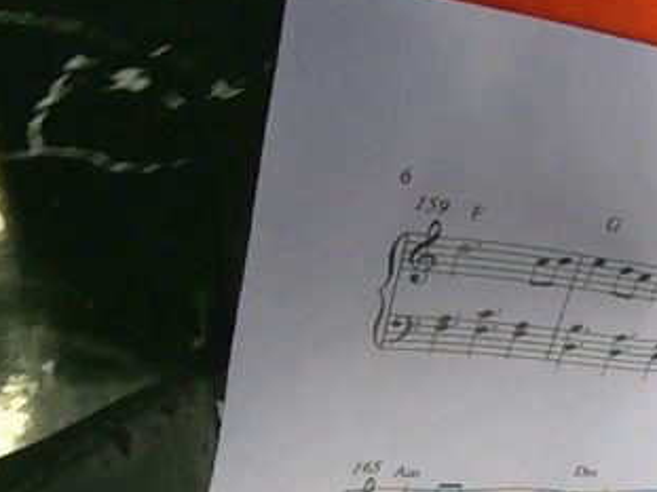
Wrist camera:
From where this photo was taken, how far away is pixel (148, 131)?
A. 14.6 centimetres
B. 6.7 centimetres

A

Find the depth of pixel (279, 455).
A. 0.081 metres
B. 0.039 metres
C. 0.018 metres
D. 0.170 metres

D

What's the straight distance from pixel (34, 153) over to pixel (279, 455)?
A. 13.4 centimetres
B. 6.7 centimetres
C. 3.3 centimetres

B

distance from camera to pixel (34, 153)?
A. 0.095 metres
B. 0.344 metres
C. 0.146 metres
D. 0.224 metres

C

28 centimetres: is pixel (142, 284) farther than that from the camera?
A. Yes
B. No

B

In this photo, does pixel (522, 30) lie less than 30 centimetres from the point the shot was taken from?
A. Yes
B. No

A

